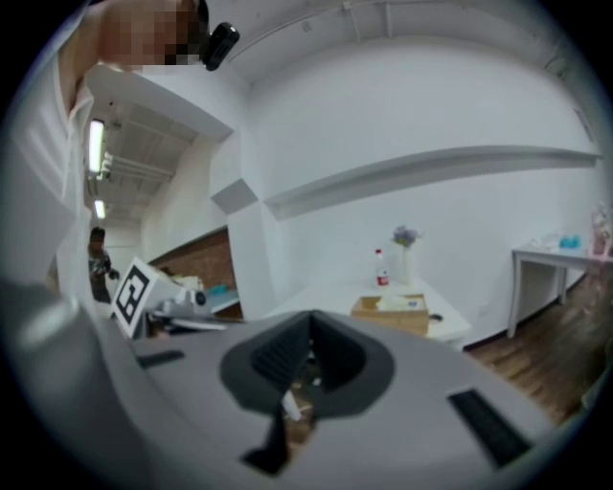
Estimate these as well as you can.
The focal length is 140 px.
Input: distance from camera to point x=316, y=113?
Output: about 878 mm
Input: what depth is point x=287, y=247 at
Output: about 1161 mm
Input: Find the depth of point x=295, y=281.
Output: about 1138 mm
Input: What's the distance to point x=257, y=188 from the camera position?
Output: about 1034 mm
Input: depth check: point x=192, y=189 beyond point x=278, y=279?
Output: yes
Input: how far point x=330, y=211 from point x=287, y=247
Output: about 449 mm
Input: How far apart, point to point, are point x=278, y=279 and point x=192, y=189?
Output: about 1836 mm
